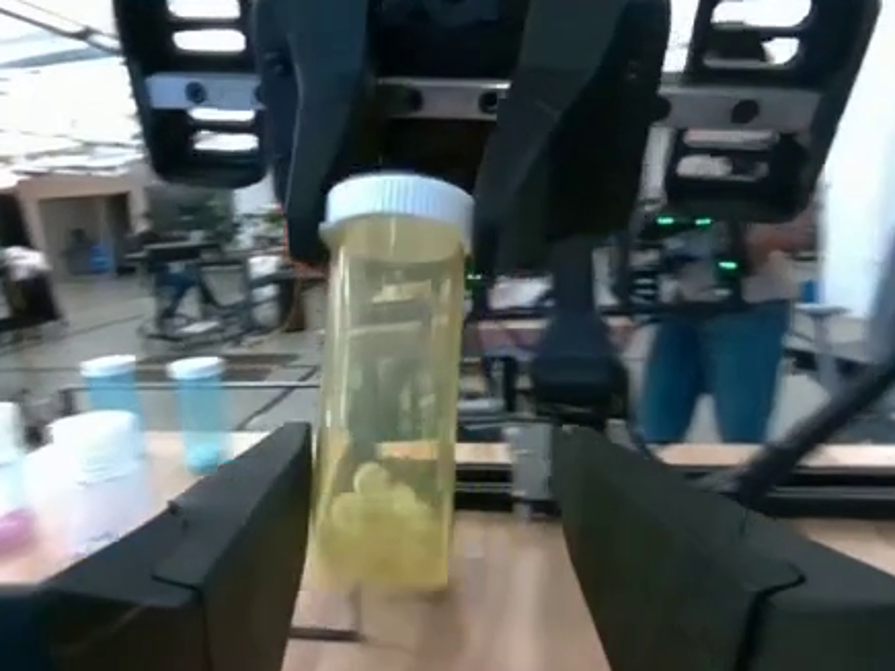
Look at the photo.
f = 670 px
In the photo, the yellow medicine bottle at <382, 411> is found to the left of the gripper.
